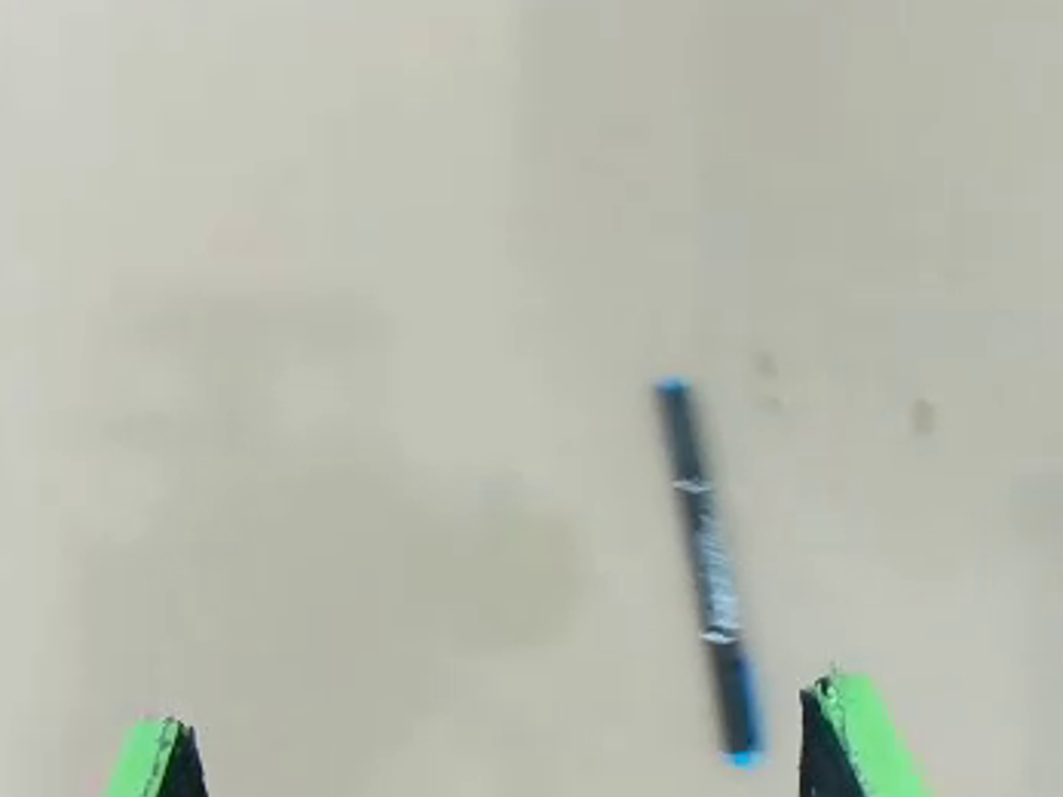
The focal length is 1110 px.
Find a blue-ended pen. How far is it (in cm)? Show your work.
Position in the image: (736, 691)
Opposite edges: (672, 378), (749, 763)
Size in pixels = sqrt((749 - 672)^2 + (763 - 378)^2) = 393 px
Actual size ≈ 13.2 cm
Distance from the camera = focal length * actual size / size in pixels = 1110 * 13.2 / 393 = 37.3 cm
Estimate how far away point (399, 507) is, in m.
0.368
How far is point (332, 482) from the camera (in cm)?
37.0
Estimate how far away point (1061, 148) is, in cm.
35.7
